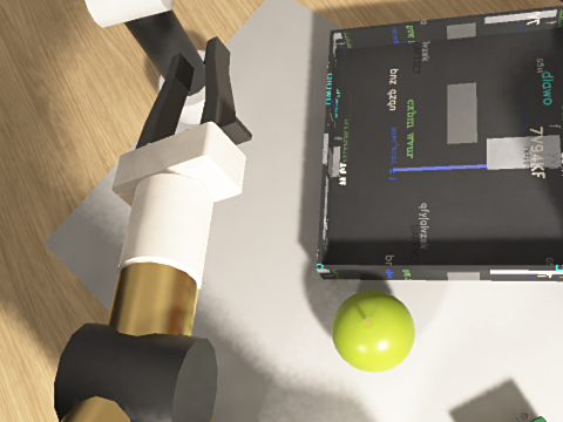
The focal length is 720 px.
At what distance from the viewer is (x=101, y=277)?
0.738m

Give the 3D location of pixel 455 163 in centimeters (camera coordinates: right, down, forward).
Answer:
(16.0, -4.3, 69.1)

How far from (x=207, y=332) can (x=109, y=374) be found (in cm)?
30.7

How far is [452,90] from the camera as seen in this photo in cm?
71.9

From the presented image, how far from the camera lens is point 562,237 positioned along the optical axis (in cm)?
64.5

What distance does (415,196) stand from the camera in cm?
68.9

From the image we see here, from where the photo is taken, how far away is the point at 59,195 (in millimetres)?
788

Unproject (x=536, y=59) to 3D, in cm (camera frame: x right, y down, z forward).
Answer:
(23.7, -14.1, 71.1)

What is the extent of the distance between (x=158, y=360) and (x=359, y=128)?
1.331 feet

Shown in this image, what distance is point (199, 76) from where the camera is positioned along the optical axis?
736mm

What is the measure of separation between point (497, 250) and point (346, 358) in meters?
0.167

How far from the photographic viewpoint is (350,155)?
719 millimetres

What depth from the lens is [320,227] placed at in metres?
0.667

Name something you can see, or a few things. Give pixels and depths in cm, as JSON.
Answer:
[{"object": "tray", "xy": [456, 151], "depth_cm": 69.5}]

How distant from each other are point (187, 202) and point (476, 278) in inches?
11.76
